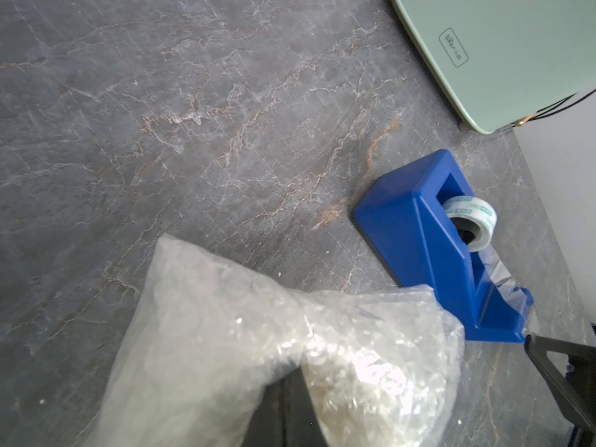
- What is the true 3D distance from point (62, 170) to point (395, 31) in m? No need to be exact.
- approx. 0.36 meters
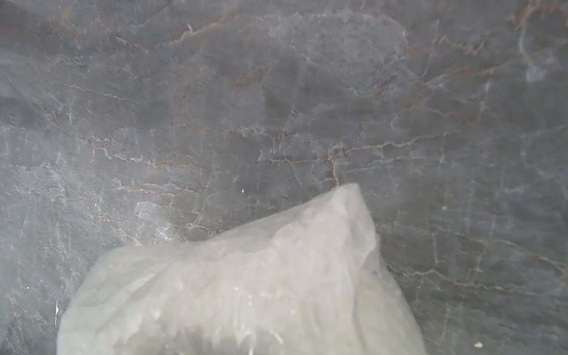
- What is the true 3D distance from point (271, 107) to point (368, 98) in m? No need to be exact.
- approx. 0.05 meters
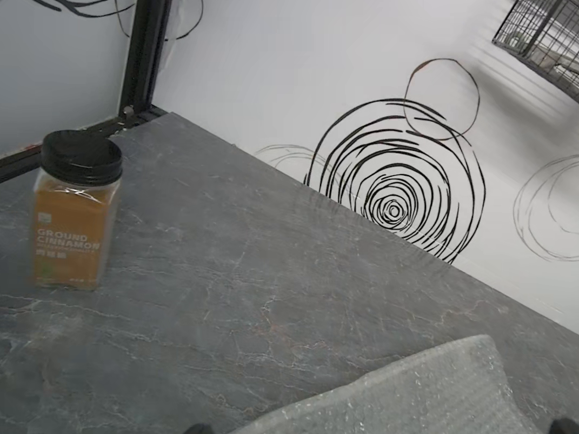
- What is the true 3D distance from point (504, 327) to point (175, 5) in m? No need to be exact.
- approx. 0.64 meters
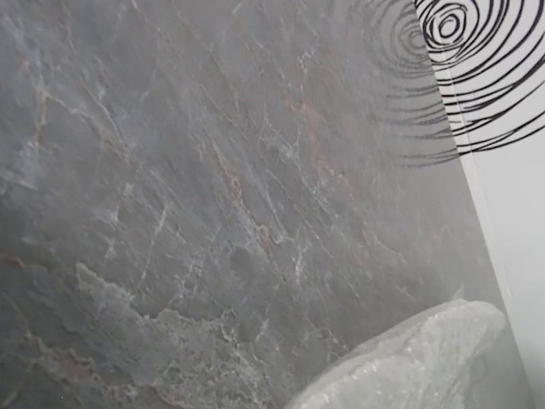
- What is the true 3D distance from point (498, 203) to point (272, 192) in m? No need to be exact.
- approx. 0.49 meters
